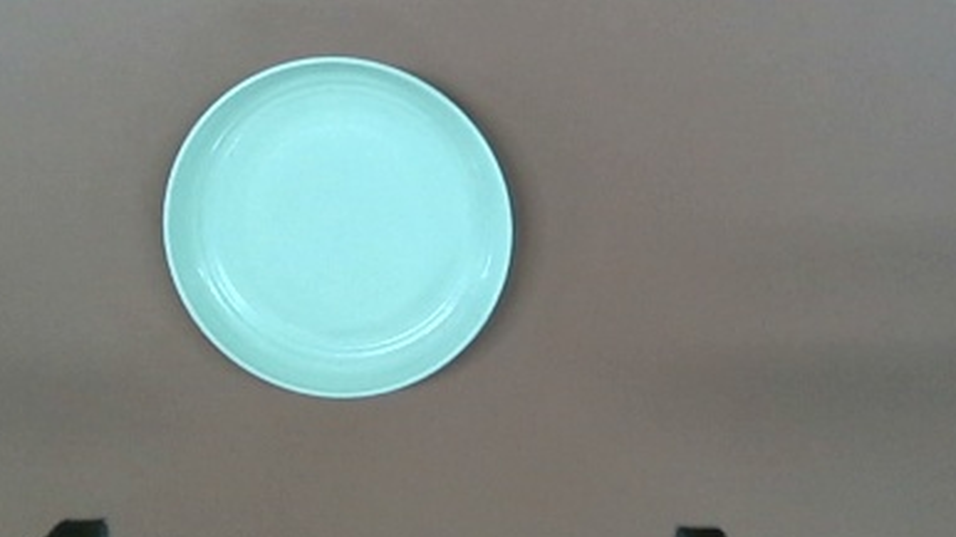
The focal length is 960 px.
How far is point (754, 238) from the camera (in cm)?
56.1
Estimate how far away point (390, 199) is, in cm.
55.7
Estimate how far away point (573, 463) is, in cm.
58.9
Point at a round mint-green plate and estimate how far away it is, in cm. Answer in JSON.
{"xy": [340, 219], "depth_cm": 56.0}
